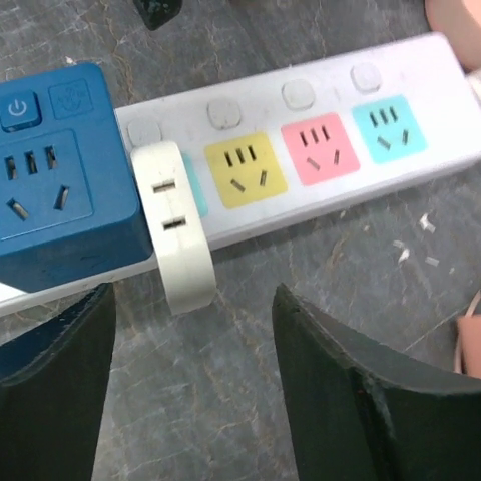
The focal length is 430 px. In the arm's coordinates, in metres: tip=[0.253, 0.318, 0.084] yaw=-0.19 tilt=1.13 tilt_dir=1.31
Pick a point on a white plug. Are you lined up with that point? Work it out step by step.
White plug: pixel (177, 235)
Going straight down, the gripper lands at: (193, 290)
Gap right in the picture ≈ -0.007 m
Gap up in the picture ≈ 0.015 m
Picture right, in the arm's axes = (cos(yaw), sin(yaw)) = (cos(-0.19), sin(-0.19)) = (0.982, -0.189)
Picture up, in the arm's axes = (-sin(yaw), cos(yaw)) = (0.189, 0.982)
Move = gap right · picture right + gap up · picture up = -0.007 · (0.982, -0.189) + 0.015 · (0.189, 0.982) = (-0.004, 0.016) m
Goal = tip + move = (0.253, 0.318) + (-0.004, 0.016) = (0.249, 0.334) m
Length of the move = √((-0.004)² + 0.016²) = 0.016 m
Lined up (within 0.02 m)? 0.016 < 0.02, so yes
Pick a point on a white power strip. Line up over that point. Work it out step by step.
White power strip: pixel (308, 137)
Going straight down, the gripper lands at: (193, 290)
Gap right in the picture ≈ 0.065 m
Gap up in the picture ≈ 0.085 m
Picture right, in the arm's axes = (cos(yaw), sin(yaw)) = (cos(-0.19), sin(-0.19)) = (0.982, -0.189)
Picture up, in the arm's axes = (-sin(yaw), cos(yaw)) = (0.189, 0.982)
Move = gap right · picture right + gap up · picture up = 0.065 · (0.982, -0.189) + 0.085 · (0.189, 0.982) = (0.080, 0.071) m
Goal = tip + move = (0.253, 0.318) + (0.080, 0.071) = (0.333, 0.389) m
Length of the move = √(0.080² + 0.071²) = 0.107 m
Lined up to begin with (within 0.02 m)? 0.107 ≥ 0.02, so no
